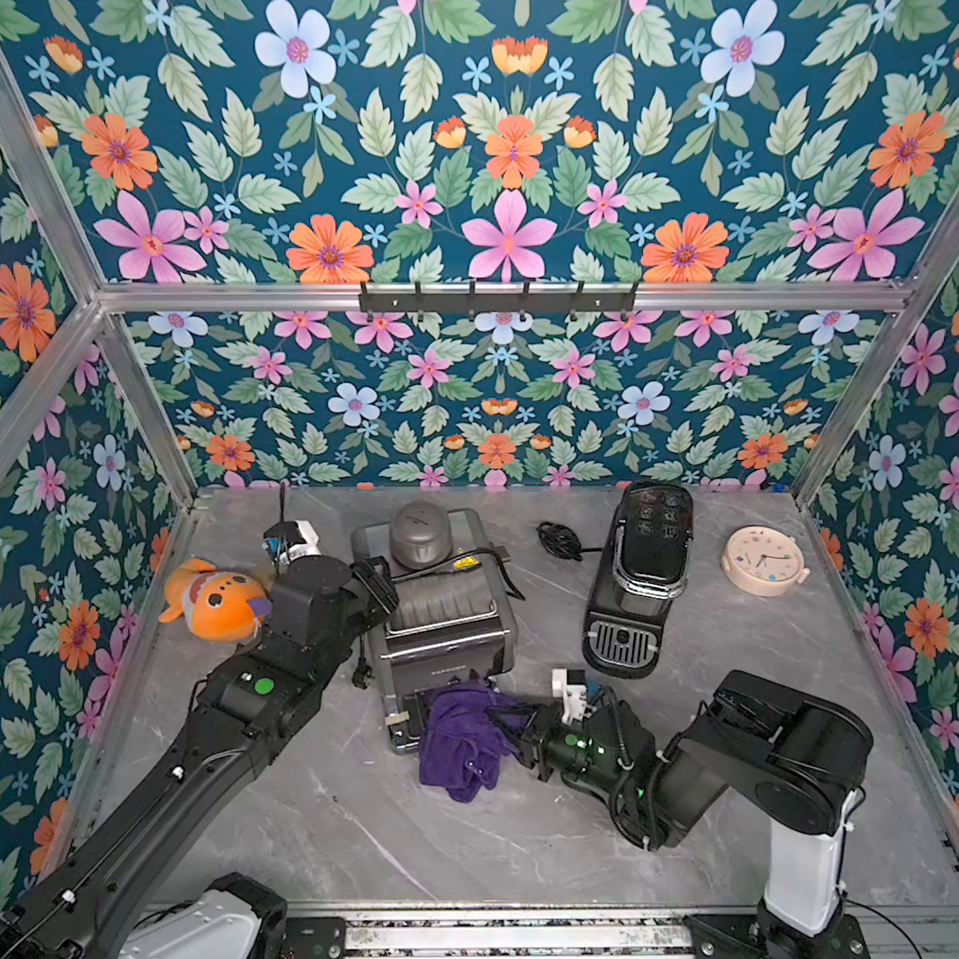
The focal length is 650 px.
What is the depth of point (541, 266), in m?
0.934
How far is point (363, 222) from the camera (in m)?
0.880
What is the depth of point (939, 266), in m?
0.900
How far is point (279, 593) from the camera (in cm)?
55.1
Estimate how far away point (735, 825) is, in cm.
84.8
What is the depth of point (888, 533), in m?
1.038
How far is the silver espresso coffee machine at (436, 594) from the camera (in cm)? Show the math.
Real size ≈ 21.0 cm
Opposite edges: (426, 503), (445, 684)
Apparent size = √((445 − 426)² + (684 − 503)²) = 182 px
Distance = focal length × real size ÷ apparent size = 650 × 21.0 ÷ 182 = 75.0 cm
